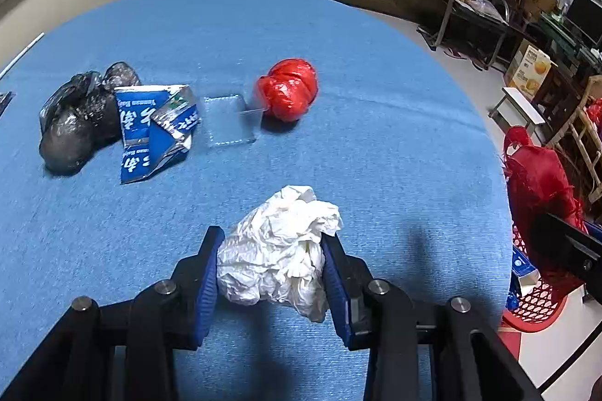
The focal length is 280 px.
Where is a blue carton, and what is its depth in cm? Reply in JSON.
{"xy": [159, 117], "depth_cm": 22.8}
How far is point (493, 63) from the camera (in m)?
1.821
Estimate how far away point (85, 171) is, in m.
0.222
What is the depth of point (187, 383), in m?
0.126
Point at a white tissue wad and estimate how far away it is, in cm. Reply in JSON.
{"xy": [269, 258], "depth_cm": 8.7}
